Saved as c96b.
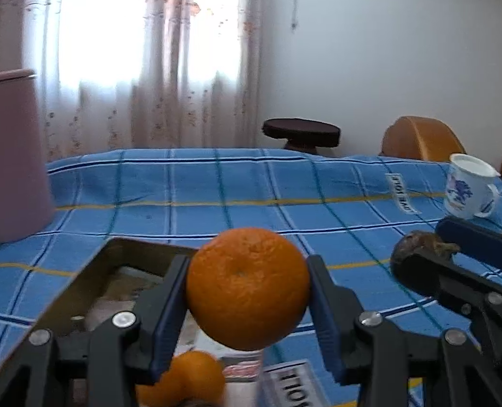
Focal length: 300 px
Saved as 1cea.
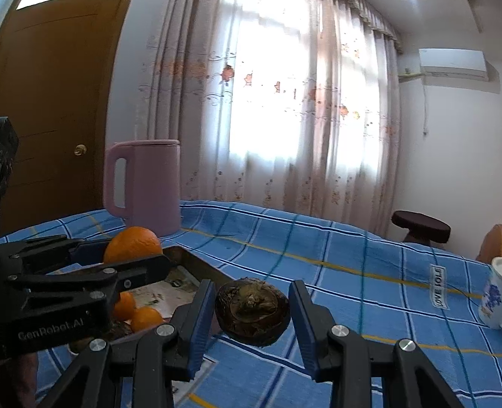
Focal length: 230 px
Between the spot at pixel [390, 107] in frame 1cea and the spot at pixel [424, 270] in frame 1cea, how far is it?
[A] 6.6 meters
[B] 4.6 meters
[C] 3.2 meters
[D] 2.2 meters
[D] 2.2 meters
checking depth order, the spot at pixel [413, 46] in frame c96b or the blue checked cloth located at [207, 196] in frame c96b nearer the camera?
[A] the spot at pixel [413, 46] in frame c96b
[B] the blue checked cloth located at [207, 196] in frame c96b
[B] the blue checked cloth located at [207, 196] in frame c96b
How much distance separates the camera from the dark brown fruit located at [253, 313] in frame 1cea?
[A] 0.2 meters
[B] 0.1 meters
[B] 0.1 meters
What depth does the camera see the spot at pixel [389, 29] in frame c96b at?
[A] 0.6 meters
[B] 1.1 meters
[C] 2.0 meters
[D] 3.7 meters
[C] 2.0 meters
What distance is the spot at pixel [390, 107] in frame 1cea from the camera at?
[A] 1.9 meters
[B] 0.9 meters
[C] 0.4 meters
[A] 1.9 meters
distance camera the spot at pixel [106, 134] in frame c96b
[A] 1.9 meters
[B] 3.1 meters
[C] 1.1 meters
[C] 1.1 meters
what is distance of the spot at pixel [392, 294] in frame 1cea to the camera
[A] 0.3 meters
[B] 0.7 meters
[A] 0.3 meters
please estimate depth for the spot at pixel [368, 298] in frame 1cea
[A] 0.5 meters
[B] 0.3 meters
[B] 0.3 meters
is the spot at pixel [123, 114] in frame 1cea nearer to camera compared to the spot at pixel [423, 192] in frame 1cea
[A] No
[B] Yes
[B] Yes
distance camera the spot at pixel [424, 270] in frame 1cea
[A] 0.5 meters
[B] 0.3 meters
[B] 0.3 meters
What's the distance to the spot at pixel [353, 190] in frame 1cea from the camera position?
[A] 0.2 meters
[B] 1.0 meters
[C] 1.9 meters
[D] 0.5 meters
[C] 1.9 meters
